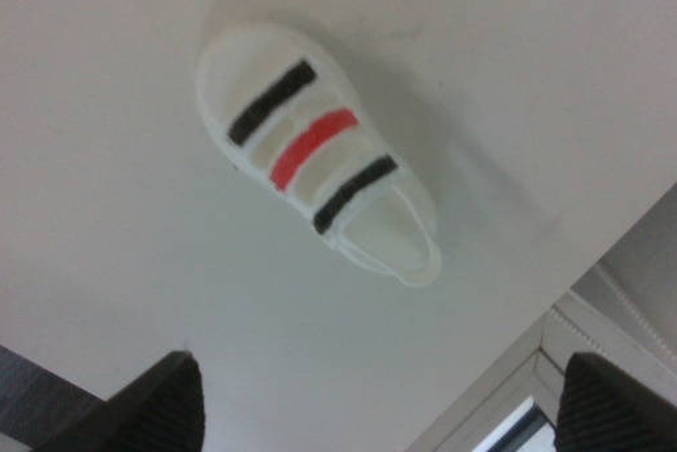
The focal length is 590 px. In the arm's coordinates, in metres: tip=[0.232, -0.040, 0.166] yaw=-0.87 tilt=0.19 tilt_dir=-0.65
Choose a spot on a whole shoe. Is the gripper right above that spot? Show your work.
Whole shoe: at (314, 166)
Spot straight below the gripper: (313, 227)
Offset right in the image ≈ 0.001 m
Offset up in the image ≈ 0.023 m
Image right, in the arm's axes = (cos(yaw), sin(yaw)) = (cos(-0.87), sin(-0.87)) = (0.645, -0.764)
Image up, in the arm's axes = (-sin(yaw), cos(yaw)) = (0.764, 0.645)
Move = offset right × image right + offset up × image up = 0.001 × (0.645, -0.764) + 0.023 × (0.764, 0.645) = (0.018, 0.014) m
Goal = tip + move = (0.232, -0.040) + (0.018, 0.014) = (0.250, -0.026) m
Distance to move = √(0.018² + 0.014²) = 0.023 m
Lined up (within 0.02 m)? 0.023 ≥ 0.02, so no
